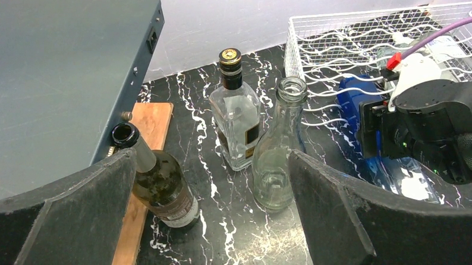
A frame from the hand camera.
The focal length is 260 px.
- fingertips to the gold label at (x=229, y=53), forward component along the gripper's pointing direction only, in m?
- Something like 0.196 m.
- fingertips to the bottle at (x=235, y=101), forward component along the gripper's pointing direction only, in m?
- Something like 0.183 m.
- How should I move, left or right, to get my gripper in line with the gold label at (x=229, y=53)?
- The answer is right.
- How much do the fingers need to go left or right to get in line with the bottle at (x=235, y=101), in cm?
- Looks like 3.1 cm to the right.
